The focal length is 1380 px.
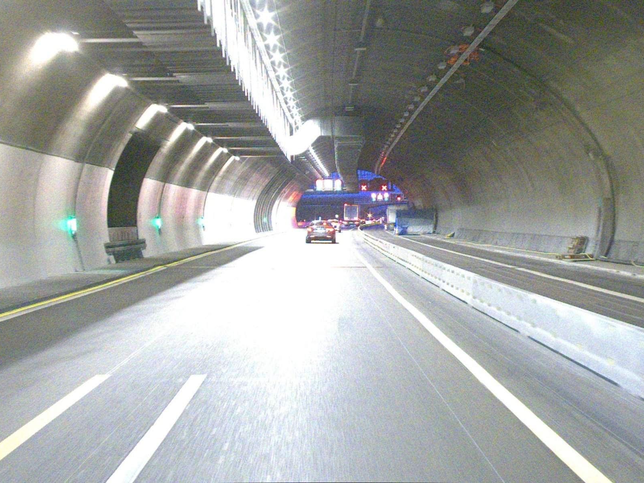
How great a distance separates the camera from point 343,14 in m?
44.3

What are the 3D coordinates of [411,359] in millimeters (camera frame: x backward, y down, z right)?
(-14968, 1267, 969)

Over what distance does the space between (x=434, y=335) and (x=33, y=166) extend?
601 inches

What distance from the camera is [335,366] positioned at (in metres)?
14.4

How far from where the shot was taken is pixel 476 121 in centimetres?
6959

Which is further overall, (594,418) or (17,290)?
(17,290)

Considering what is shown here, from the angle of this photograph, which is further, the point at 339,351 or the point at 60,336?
the point at 60,336

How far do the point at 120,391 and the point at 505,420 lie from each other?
3.57 meters

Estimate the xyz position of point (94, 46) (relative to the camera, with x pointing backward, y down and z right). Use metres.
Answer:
(-29.50, -4.14, -4.86)

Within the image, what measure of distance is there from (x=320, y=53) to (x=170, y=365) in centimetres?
4053

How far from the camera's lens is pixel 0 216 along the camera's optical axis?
2825cm

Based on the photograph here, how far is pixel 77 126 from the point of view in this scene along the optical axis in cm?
3359

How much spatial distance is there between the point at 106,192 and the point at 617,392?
100 ft

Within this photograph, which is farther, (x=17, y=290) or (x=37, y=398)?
(x=17, y=290)

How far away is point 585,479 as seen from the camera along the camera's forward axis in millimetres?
8071

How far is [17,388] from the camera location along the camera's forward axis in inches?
484

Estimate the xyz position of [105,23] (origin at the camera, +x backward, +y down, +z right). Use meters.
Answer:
(-28.71, -4.50, -4.51)

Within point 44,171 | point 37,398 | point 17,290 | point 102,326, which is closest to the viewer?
point 37,398

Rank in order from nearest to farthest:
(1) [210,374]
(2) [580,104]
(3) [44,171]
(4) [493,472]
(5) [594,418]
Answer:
(4) [493,472] < (5) [594,418] < (1) [210,374] < (3) [44,171] < (2) [580,104]

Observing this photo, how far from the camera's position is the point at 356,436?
9.60 m

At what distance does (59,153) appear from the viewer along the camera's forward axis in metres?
33.0

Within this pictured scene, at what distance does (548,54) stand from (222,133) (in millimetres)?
21108

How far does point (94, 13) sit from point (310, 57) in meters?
27.5
